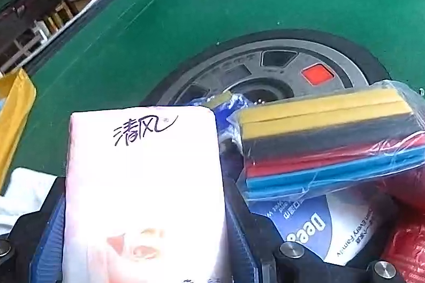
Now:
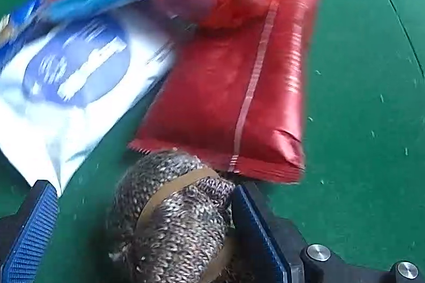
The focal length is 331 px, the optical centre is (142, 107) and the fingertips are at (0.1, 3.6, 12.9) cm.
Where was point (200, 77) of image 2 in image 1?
[411, 281]
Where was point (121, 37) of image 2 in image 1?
[321, 212]
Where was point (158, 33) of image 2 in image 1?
[358, 205]
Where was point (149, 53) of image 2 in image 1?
[348, 232]
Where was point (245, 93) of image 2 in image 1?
out of view
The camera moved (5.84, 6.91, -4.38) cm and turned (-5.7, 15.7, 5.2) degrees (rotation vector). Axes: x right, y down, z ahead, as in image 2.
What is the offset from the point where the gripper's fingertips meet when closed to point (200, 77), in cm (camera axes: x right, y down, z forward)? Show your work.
Same point in image 1: (411, 281)
Lens distortion: too large to triangulate
Depth ≈ 16.8 cm
Right of the camera = (x - centre x) * depth / focal length = (200 - 142) * 16.8 / 331 = 2.9 cm
Down from the camera = (y - centre y) * depth / focal length = (77 - 107) * 16.8 / 331 = -1.5 cm
Offset = (right, down, depth) - fingertips = (2.9, -1.5, 16.8) - (0.1, 3.6, 12.9) = (2.8, -5.1, 3.9) cm
Is that point where the fingertips would close? no
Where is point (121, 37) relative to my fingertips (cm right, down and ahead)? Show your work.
Same point in image 1: (321, 212)
Lens distortion: too large to triangulate
Depth ≈ 19.4 cm
Right of the camera = (x - centre x) * depth / focal length = (121 - 142) * 19.4 / 331 = -1.2 cm
Down from the camera = (y - centre y) * depth / focal length = (37 - 107) * 19.4 / 331 = -4.1 cm
Offset = (right, down, depth) - fingertips = (-1.2, -4.1, 19.4) - (0.1, 3.6, 12.9) = (-1.3, -7.7, 6.5) cm
Is that point where the fingertips would close? no
